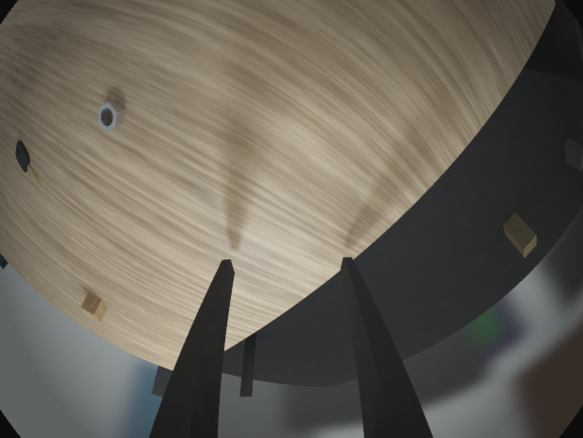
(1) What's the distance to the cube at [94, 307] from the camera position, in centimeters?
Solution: 16.1 centimeters
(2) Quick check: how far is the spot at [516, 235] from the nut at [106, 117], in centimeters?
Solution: 230.6 centimeters
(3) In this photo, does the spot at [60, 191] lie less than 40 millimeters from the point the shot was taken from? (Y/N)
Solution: N
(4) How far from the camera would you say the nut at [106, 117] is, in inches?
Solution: 2.7 inches
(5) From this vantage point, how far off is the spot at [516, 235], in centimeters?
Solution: 113.7 centimeters
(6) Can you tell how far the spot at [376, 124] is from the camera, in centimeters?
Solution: 8.0 centimeters
